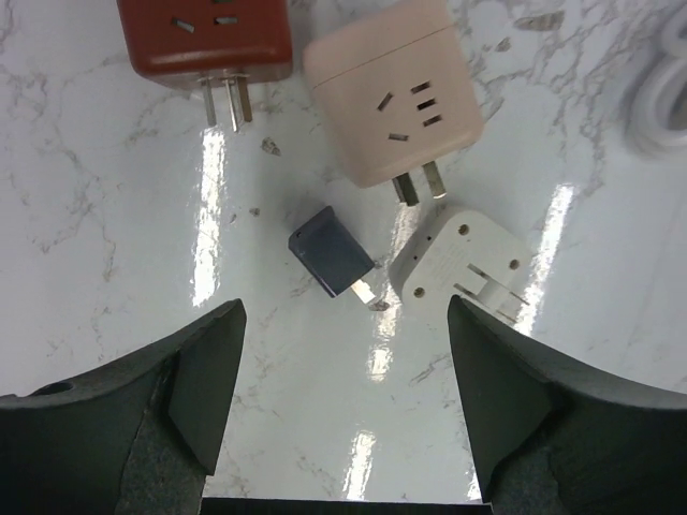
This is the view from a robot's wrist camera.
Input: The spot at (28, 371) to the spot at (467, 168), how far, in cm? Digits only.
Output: 26
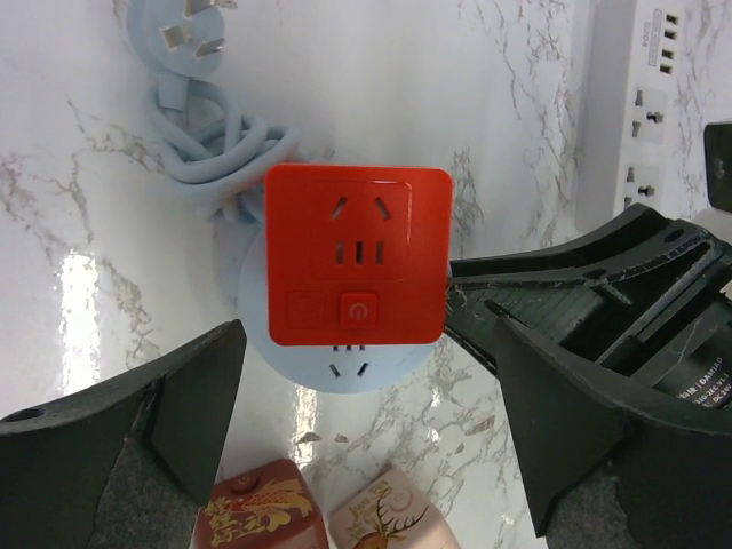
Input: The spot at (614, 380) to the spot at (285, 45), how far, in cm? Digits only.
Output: 21
